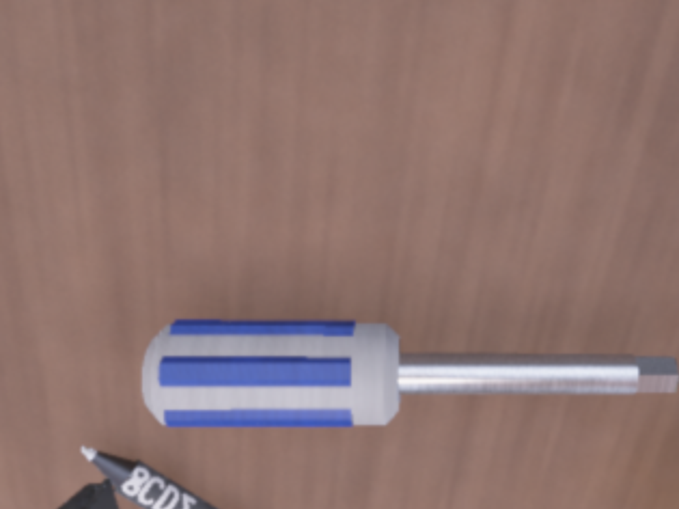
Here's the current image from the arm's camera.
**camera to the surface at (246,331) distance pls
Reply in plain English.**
Depth: 0.148 metres.

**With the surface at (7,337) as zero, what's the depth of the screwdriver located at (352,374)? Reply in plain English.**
Estimated -0.032 metres.

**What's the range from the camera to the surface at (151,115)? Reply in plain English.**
0.144 metres.

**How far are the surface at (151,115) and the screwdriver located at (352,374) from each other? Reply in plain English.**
Looks like 0.068 metres.

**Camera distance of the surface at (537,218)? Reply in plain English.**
Close to 0.143 metres.

